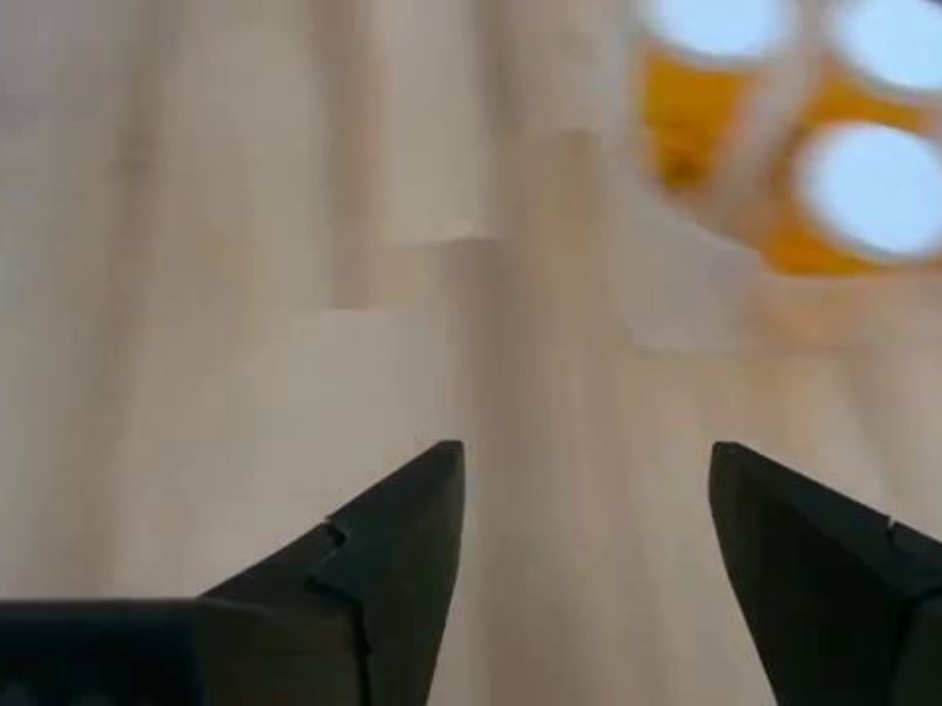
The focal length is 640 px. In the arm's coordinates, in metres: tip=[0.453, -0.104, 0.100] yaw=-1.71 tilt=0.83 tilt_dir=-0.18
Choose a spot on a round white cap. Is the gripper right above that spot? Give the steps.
Round white cap: at (907, 42)
Where the gripper would land: (555, 563)
Error right in the picture ≈ 0.109 m
Error up in the picture ≈ 0.151 m
Picture right, in the arm's axes = (cos(yaw), sin(yaw)) = (cos(-1.71), sin(-1.71)) = (-0.139, -0.990)
Picture up, in the arm's axes = (-sin(yaw), cos(yaw)) = (0.990, -0.139)
Move = error right × picture right + error up × picture up = 0.109 × (-0.139, -0.990) + 0.151 × (0.990, -0.139) = (0.134, -0.129) m
Goal = tip + move = (0.453, -0.104) + (0.134, -0.129) = (0.587, -0.233) m
Distance to move = √(0.134² + (-0.129)²) = 0.186 m
Lined up (within 0.02 m)? 0.186 ≥ 0.02, so no
